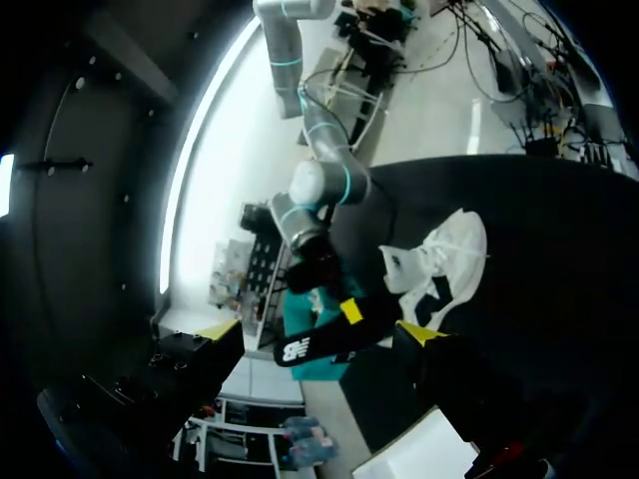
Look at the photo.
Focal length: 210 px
Q: Check which of the point at column 178, row 237 and the insole located at column 329, row 344 is farther from the camera.
A: the point at column 178, row 237
Q: closer one? the point at column 322, row 79 / the point at column 351, row 327
A: the point at column 351, row 327
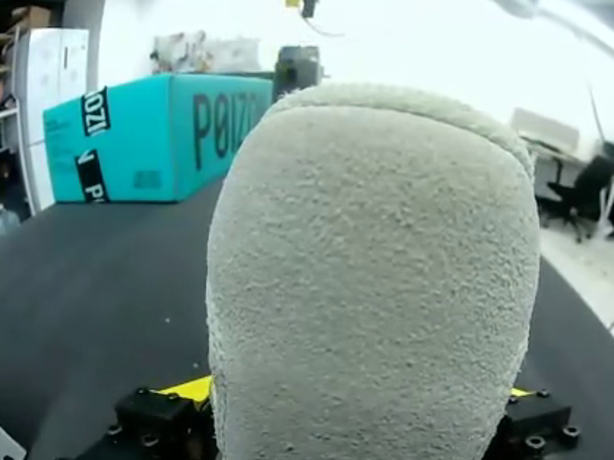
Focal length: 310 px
Q: Check which of the point at column 133, row 72 and the shoe located at column 367, row 298 is farther from the camera.
A: the point at column 133, row 72
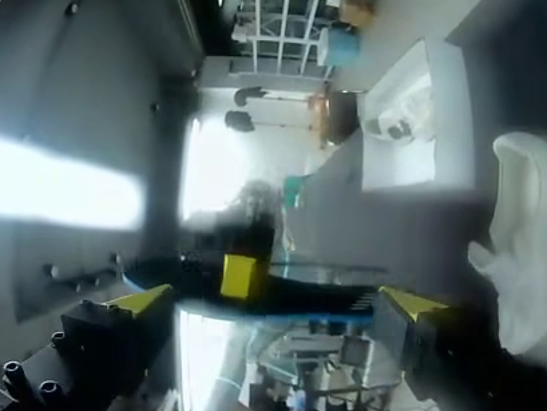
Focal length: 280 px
Q: Check which of the point at column 326, row 343 and the point at column 153, row 234 is farther from the camera.
A: the point at column 153, row 234
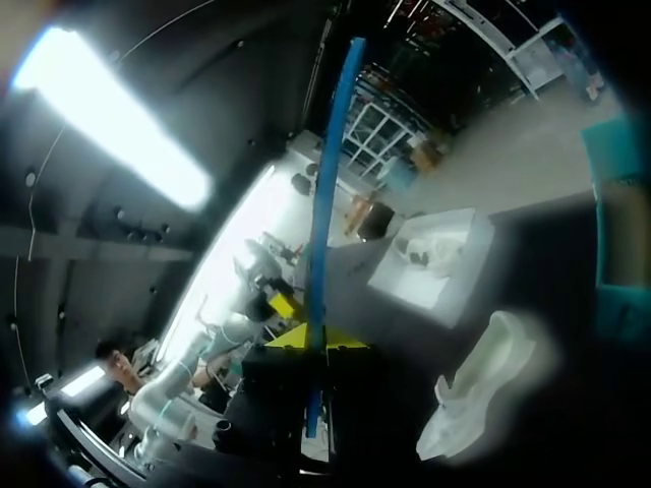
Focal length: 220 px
Q: Check which of the point at column 403, row 199 and the insole located at column 323, row 202 is farther from the camera.
A: the point at column 403, row 199
